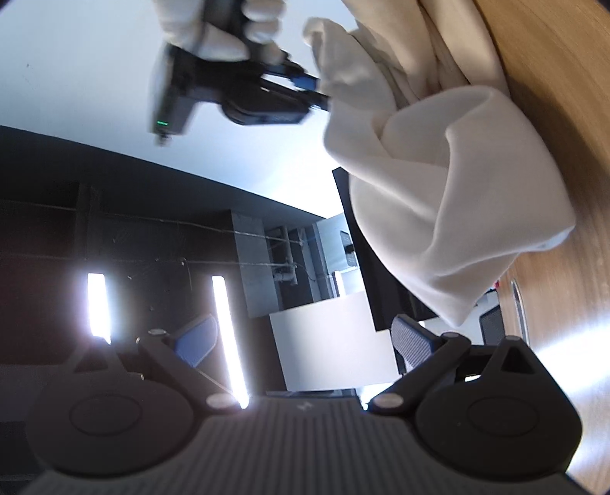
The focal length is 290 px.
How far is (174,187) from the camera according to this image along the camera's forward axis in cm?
217.7

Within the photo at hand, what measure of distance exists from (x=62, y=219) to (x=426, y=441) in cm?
265.7

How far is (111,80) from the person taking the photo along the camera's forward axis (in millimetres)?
1114

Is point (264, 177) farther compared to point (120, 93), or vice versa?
point (264, 177)

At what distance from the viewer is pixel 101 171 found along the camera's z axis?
1692 mm

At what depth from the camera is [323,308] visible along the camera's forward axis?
2.061 m

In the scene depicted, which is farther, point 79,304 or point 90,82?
point 79,304

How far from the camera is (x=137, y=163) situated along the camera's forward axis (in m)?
1.750

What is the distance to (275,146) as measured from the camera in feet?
6.443

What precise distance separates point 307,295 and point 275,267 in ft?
2.008

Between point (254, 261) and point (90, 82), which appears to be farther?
point (254, 261)

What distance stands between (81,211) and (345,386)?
249.9 centimetres

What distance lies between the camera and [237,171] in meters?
2.172

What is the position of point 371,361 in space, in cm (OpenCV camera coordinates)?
(45.8, 78.6, 182.1)

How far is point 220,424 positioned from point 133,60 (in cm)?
168.9

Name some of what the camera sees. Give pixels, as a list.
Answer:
- table (554, 94)

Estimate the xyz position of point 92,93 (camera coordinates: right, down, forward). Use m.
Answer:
(-1.230, -0.896, 1.123)

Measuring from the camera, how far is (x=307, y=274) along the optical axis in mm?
3663
